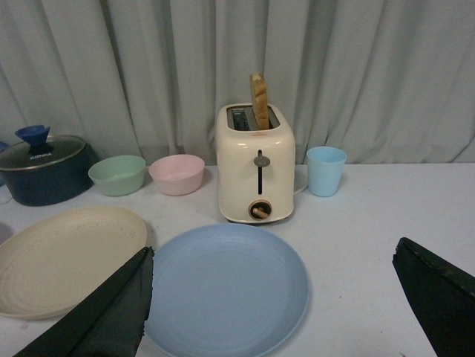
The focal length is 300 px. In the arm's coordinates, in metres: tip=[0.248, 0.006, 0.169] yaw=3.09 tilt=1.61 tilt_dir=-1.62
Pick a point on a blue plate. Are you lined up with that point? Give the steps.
Blue plate: at (227, 290)
Going straight down, the gripper lands: below the image
Error right in the image ≈ -0.031 m
Error up in the image ≈ 0.206 m
Image right, in the arm's axes = (cos(yaw), sin(yaw)) = (cos(3.09), sin(3.09)) = (-0.999, 0.052)
Image up, in the arm's axes = (-sin(yaw), cos(yaw)) = (-0.052, -0.999)
Move = error right · image right + error up · image up = -0.031 · (-0.999, 0.052) + 0.206 · (-0.052, -0.999) = (0.020, -0.207) m
New position = tip + move = (0.248, 0.006) + (0.020, -0.207) = (0.268, -0.201) m
Length of the move = √(0.020² + (-0.207)²) = 0.208 m
Lined up (within 0.02 m)? 0.208 ≥ 0.02, so no
